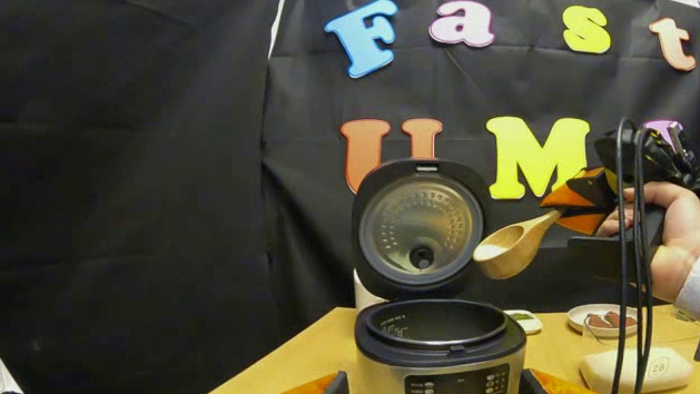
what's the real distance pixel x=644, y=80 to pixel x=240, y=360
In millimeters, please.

1705 mm

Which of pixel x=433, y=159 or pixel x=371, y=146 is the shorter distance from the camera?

Pixel x=433, y=159

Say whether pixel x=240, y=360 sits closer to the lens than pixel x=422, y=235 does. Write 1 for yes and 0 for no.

0

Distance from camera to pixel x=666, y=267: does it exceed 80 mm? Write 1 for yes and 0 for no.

1

